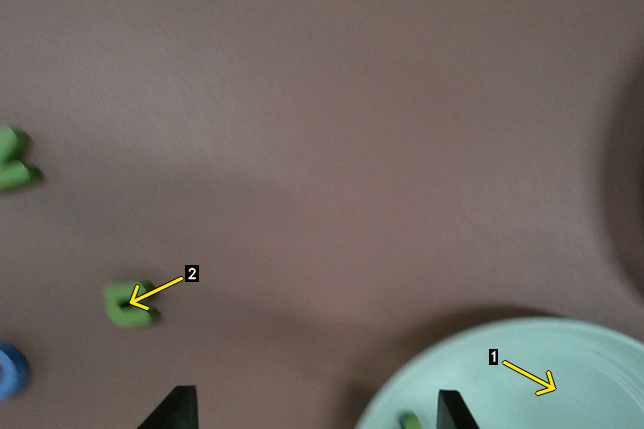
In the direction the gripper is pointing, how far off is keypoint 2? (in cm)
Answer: 7.3 centimetres
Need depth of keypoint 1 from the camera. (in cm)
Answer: 22.3 centimetres
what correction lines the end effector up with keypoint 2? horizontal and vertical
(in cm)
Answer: Left 11.1 centimetres, up 2.8 centimetres
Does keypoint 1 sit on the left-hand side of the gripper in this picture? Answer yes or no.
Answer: No
